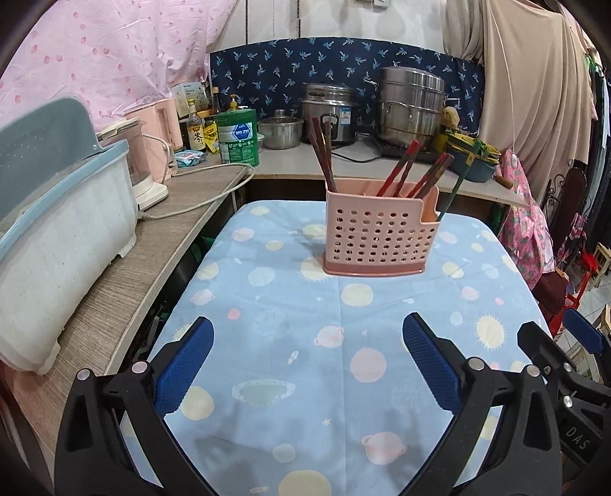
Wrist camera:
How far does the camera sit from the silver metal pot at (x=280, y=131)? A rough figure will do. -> Approx. 82 centimeters.
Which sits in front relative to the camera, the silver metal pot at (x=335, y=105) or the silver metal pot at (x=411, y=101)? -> The silver metal pot at (x=411, y=101).
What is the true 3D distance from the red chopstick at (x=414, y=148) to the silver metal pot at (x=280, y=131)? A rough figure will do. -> Approx. 70 centimeters.
